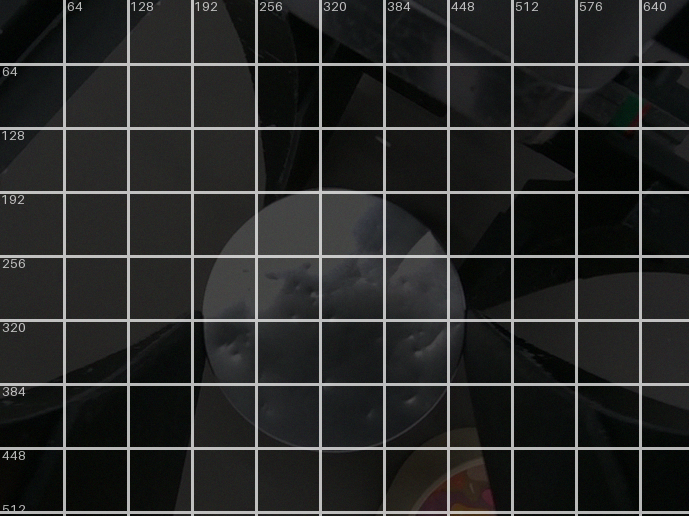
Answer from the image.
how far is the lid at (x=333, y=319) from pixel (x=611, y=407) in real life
7.8 centimeters
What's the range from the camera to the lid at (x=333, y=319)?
13.9 centimeters
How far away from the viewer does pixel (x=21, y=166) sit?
20.6 centimeters
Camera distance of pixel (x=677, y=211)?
9.6 centimeters
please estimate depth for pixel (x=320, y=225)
14.0 centimeters
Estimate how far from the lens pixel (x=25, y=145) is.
20.8 centimeters
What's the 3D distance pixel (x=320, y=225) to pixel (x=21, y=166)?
15.6 centimeters
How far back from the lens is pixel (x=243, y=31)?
11.4 centimeters
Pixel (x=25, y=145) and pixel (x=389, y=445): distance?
21.3 centimeters
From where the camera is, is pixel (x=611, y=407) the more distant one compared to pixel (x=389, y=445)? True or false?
False
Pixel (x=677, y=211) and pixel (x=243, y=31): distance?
10.7 centimeters
